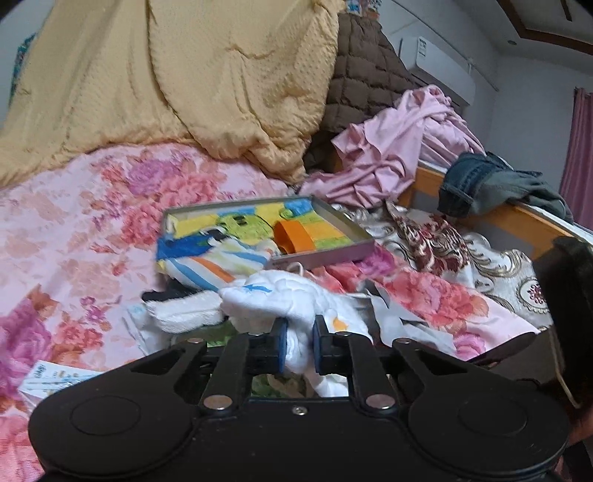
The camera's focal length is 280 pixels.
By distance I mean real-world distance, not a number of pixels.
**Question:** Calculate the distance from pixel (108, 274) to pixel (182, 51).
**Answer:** 813 mm.

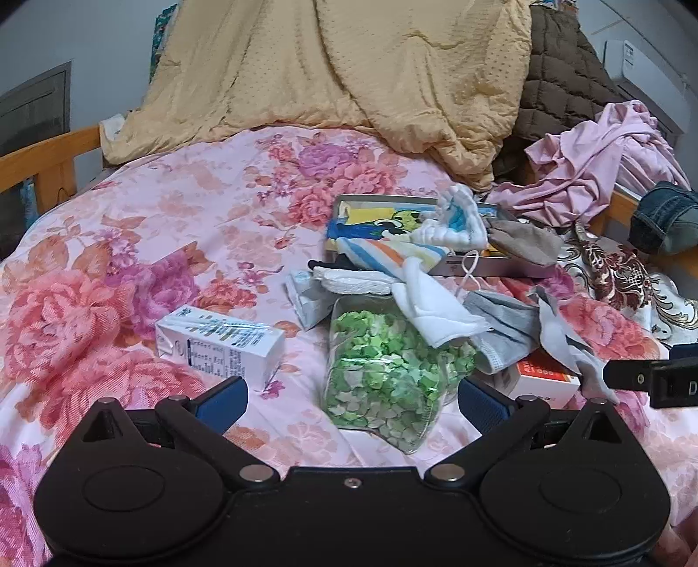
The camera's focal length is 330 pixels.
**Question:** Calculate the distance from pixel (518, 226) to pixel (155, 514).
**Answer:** 529 mm.

